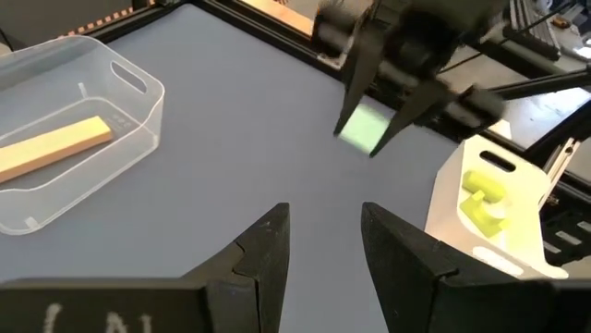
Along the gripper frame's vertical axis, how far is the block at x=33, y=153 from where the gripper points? 3.2 cm down
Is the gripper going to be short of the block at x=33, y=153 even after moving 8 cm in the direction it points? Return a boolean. true
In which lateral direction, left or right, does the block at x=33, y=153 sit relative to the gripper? left
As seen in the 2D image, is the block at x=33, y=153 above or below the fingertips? above
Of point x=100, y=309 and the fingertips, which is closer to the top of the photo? the fingertips
